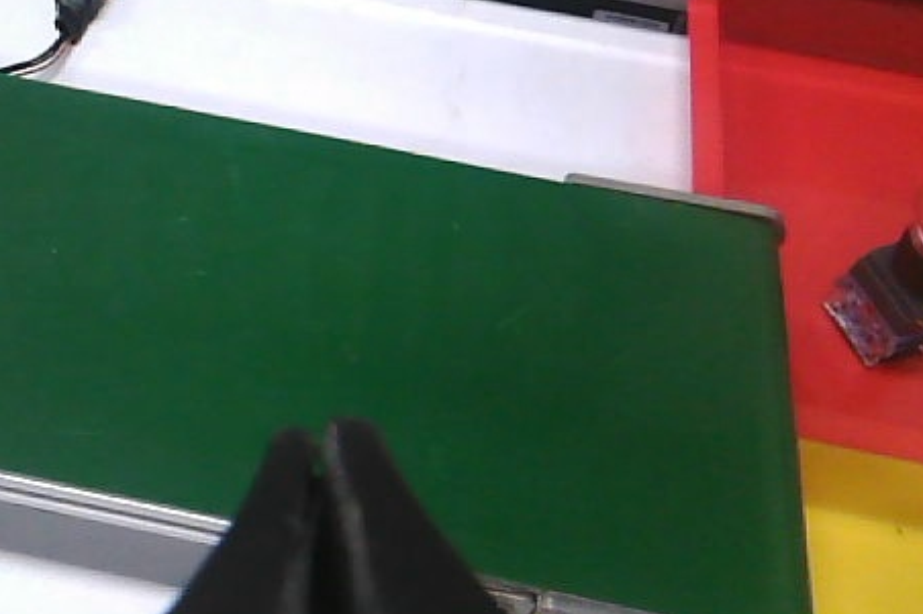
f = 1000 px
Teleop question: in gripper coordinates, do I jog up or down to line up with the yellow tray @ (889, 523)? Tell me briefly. The gripper should go down.
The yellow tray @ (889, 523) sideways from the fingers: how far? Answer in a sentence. The arm's lateral step to align the jaws with the yellow tray @ (889, 523) is 20.2 cm right.
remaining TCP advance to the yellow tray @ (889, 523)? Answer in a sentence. In the gripper's forward direction, the gap from the tips to the yellow tray @ (889, 523) measures 20.9 cm.
